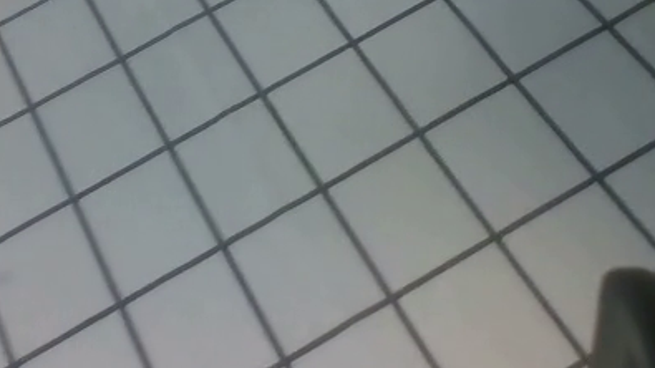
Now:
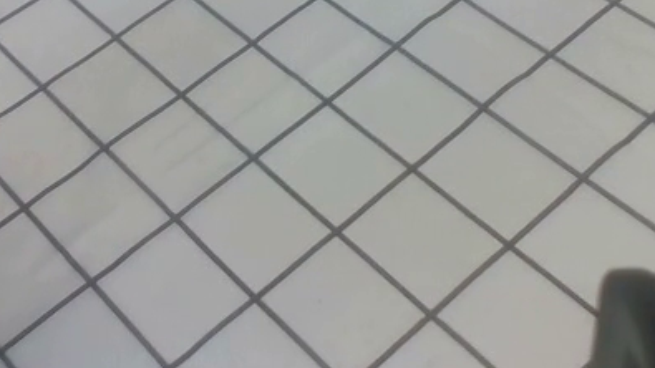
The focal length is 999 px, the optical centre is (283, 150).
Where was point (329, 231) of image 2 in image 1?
out of view
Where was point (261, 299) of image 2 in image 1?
out of view
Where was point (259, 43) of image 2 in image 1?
out of view
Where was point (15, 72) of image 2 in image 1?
out of view
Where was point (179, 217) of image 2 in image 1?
out of view
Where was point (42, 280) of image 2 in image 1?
out of view
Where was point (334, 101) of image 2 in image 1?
out of view
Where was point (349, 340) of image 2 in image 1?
out of view
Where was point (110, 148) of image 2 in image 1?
out of view
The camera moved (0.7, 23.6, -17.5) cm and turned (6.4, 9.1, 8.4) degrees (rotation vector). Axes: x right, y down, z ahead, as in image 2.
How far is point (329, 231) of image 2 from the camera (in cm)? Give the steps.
In image 1: out of view, so can't triangulate
Estimated depth ≈ 37.0 cm
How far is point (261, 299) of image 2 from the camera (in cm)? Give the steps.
In image 1: out of view, so can't triangulate
Estimated depth ≈ 35.7 cm
